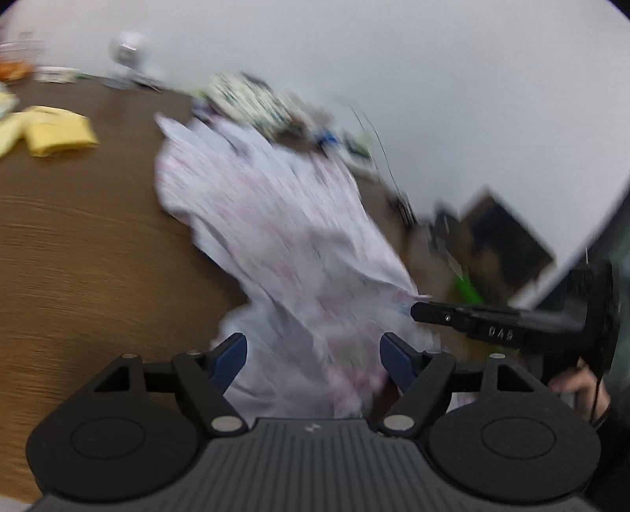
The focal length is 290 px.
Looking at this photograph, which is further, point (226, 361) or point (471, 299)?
point (471, 299)

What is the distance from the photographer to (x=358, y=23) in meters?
0.60

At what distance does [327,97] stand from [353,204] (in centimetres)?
46.2

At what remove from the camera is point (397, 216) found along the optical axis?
626 millimetres

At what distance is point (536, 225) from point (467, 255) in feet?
1.41

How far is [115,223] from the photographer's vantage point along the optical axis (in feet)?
0.73

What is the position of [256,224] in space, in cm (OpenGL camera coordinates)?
(-5.9, 3.8, -28.3)

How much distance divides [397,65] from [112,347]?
37.37 inches

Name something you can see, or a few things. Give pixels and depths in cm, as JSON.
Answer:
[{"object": "brown wooden table", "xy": [78, 255], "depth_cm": 17.9}, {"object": "patterned pouch", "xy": [252, 98], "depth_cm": 53.0}]

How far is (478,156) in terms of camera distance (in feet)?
3.60

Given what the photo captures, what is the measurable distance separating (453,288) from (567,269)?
0.91 m

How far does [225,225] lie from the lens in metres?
0.27

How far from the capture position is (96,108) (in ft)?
1.15

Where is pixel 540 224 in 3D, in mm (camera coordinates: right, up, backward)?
(967, 172, -1005)

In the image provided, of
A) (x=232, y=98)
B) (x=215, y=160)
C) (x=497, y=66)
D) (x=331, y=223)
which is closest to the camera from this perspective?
(x=215, y=160)

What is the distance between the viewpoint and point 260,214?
0.30 m

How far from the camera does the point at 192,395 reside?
0.07 meters

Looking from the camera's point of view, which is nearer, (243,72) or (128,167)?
(128,167)
